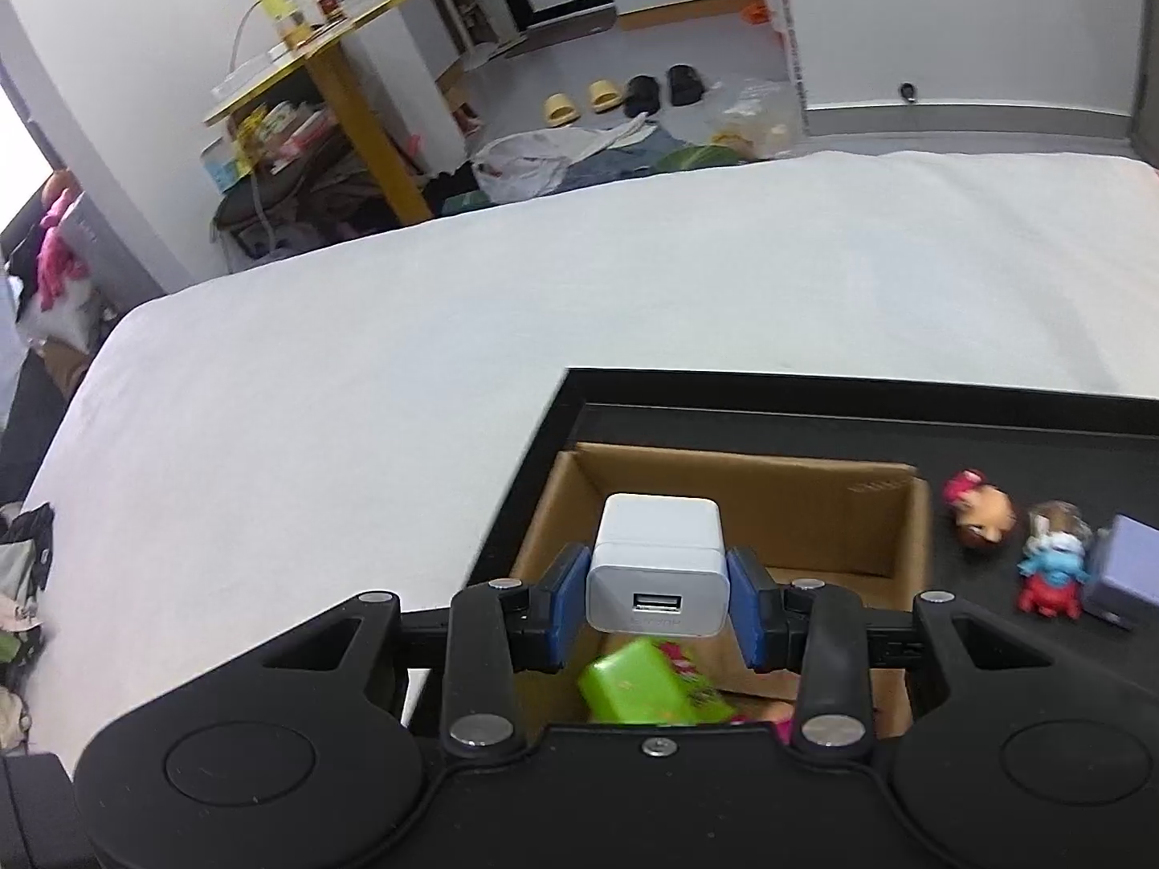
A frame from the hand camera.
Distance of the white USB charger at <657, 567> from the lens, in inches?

4.7 in.

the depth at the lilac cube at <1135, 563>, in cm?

19.2 cm.

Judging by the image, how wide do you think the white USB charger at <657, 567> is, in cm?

2.8 cm.

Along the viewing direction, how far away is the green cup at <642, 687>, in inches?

7.9 in.

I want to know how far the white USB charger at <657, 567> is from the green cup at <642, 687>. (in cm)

10.5 cm.

